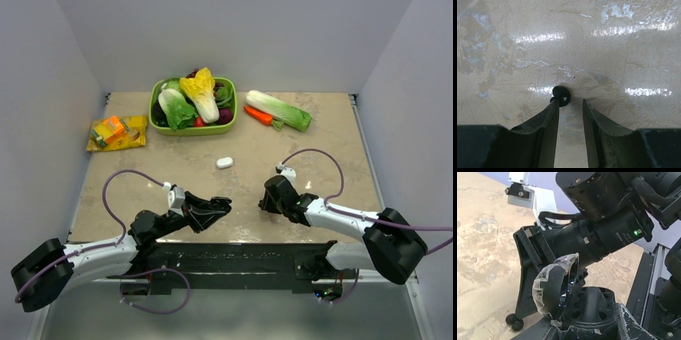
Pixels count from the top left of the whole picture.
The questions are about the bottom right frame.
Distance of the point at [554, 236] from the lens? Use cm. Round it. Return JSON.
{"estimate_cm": 33}
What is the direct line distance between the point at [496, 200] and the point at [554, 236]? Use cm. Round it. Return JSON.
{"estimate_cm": 42}
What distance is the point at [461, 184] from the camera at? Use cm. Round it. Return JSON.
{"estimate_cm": 71}
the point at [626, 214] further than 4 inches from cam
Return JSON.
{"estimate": true}
